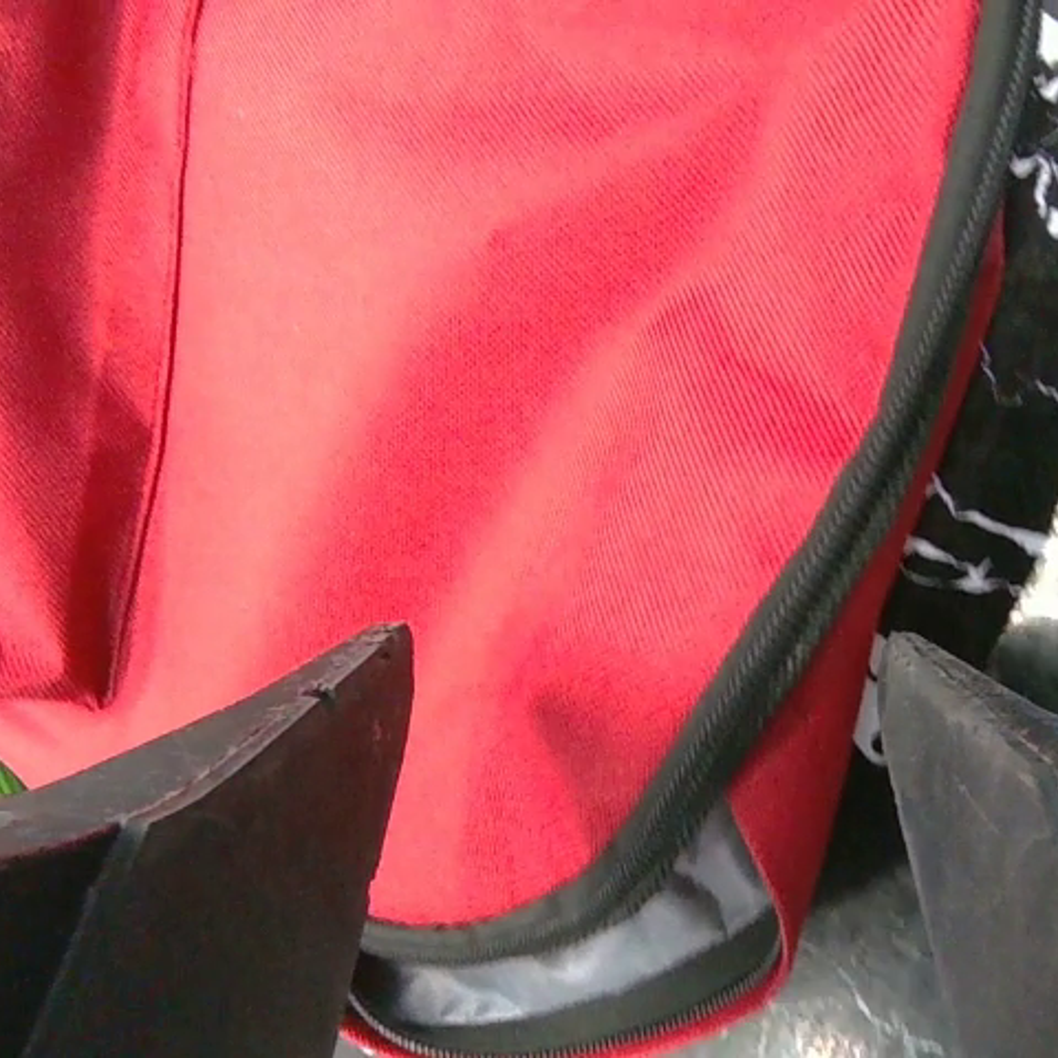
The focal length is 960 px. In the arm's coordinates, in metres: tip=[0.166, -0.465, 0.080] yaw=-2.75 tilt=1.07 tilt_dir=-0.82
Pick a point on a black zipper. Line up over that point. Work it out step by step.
Black zipper: pixel (600, 898)
Spot straight below the gripper: (645, 651)
Gap right in the picture ≈ -0.010 m
Gap up in the picture ≈ -0.040 m
Picture right, in the arm's axes = (cos(yaw), sin(yaw)) = (cos(-2.75), sin(-2.75)) = (-0.924, -0.382)
Picture up, in the arm's axes = (-sin(yaw), cos(yaw)) = (0.382, -0.924)
Move = gap right × picture right + gap up × picture up = -0.010 × (-0.924, -0.382) + (-0.040) × (0.382, -0.924) = (-0.006, 0.041) m
New position = tip + move = (0.166, -0.465) + (-0.006, 0.041) = (0.160, -0.424) m
Distance to move = √((-0.006)² + 0.041²) = 0.041 m
Lined up before the move (within 0.02 m)? 0.041 ≥ 0.02, so no
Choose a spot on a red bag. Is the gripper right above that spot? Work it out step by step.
Red bag: pixel (307, 320)
Spot straight below the gripper: (645, 651)
Gap right in the picture ≈ -0.074 m
Gap up in the picture ≈ 0.063 m
Picture right, in the arm's axes = (cos(yaw), sin(yaw)) = (cos(-2.75), sin(-2.75)) = (-0.924, -0.382)
Picture up, in the arm's axes = (-sin(yaw), cos(yaw)) = (0.382, -0.924)
Move = gap right × picture right + gap up × picture up = -0.074 × (-0.924, -0.382) + 0.063 × (0.382, -0.924) = (0.092, -0.030) m
New position = tip + move = (0.166, -0.465) + (0.092, -0.030) = (0.258, -0.495) m
Distance to move = √(0.092² + (-0.030)²) = 0.097 m
Lined up (within 0.02 m)? 0.097 ≥ 0.02, so no
